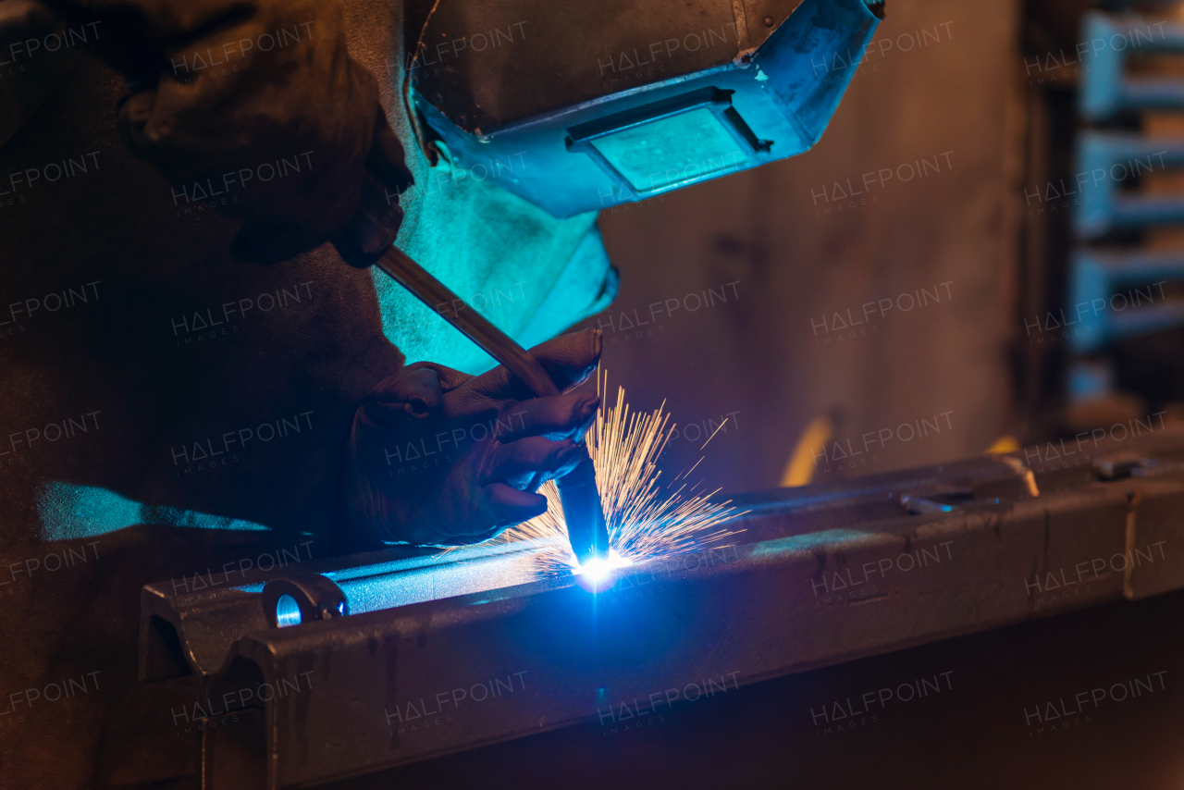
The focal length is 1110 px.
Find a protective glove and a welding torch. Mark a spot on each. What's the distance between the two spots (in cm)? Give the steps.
Protective glove: pixel (462, 449), depth ≈ 65.7 cm
Welding torch: pixel (537, 383), depth ≈ 65.9 cm
Difference across the image ≈ 6.0 cm
Depth difference = 65.9 − 65.7 = 0.2 cm
Distance = √(difference across the image² + depth difference²) = √(6.0² + 0.2²) = 6.0 cm
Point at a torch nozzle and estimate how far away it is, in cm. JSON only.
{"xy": [584, 513], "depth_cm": 65.8}
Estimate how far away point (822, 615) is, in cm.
61.3
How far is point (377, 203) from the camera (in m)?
0.633
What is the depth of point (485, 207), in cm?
79.0
